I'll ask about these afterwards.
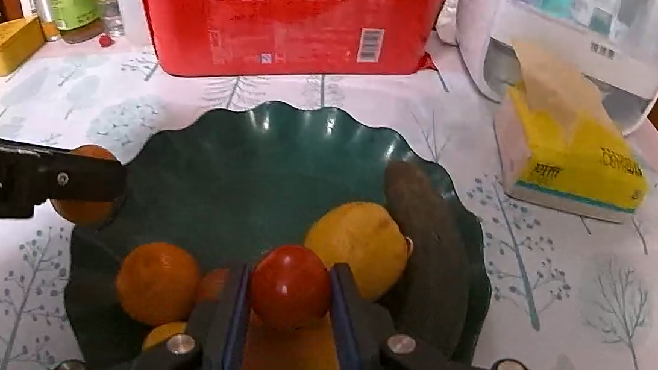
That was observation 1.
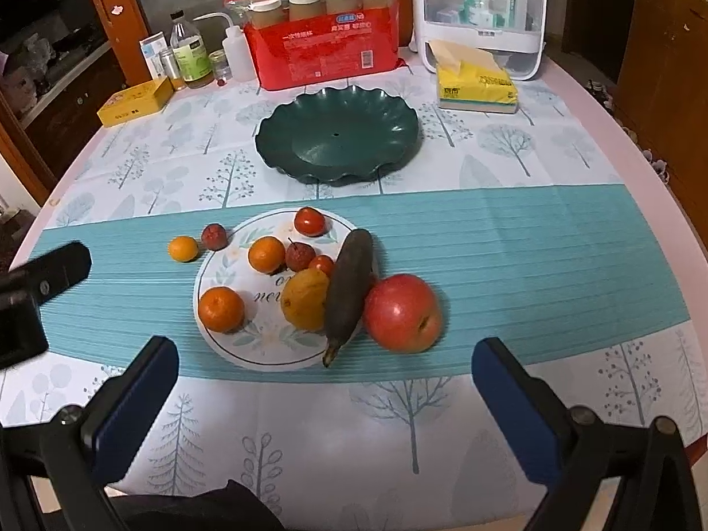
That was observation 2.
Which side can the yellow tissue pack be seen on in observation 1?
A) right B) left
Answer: A
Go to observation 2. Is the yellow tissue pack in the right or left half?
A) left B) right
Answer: A
